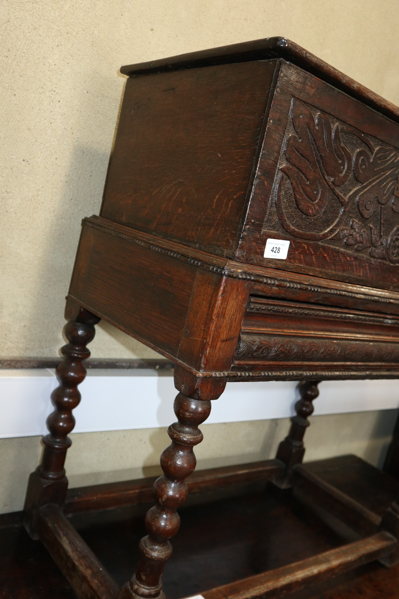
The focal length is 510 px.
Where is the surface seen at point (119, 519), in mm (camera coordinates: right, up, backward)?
(-246, -677, -1570)

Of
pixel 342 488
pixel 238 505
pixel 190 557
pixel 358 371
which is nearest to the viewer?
pixel 358 371

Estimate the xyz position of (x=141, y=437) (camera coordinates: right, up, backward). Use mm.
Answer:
(-193, -460, -1707)

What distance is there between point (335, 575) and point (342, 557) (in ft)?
0.19

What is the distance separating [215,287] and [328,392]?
1.51 meters

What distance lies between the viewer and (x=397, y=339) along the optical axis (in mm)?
1321

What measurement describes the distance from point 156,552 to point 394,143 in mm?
1004

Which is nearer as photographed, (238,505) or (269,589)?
(269,589)

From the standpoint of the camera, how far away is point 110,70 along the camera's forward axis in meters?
1.37

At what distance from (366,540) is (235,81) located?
1421 mm

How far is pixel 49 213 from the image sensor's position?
1360 mm

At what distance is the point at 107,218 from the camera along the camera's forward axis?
1.32 meters

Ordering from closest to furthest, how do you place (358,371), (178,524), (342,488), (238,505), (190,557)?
1. (178,524)
2. (358,371)
3. (190,557)
4. (238,505)
5. (342,488)

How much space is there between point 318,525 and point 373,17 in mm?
1891

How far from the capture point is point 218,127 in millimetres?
973

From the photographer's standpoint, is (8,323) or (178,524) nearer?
(178,524)

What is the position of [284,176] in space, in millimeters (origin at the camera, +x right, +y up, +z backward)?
(155, 224, -944)

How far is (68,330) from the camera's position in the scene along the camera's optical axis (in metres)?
1.34

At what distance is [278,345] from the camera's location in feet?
3.30

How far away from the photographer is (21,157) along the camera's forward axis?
4.20ft

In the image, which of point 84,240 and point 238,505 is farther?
point 238,505

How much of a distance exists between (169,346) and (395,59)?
174 centimetres

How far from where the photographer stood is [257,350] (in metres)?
0.97
